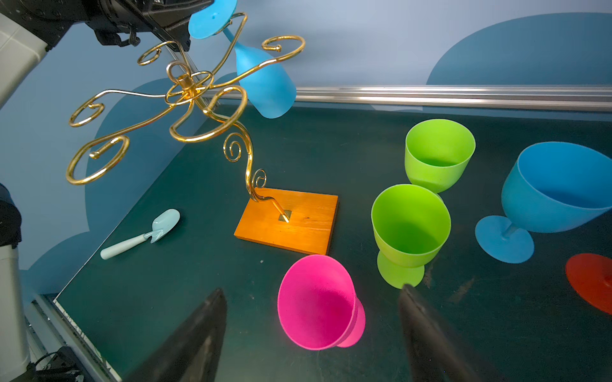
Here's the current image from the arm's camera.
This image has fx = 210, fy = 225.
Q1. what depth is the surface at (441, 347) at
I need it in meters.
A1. 0.066

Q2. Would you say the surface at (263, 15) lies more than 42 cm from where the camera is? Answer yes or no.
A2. Yes

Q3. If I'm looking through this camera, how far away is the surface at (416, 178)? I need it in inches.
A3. 12.4

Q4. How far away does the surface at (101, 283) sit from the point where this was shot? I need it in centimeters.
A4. 52.7

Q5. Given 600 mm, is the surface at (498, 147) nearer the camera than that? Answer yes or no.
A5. Yes

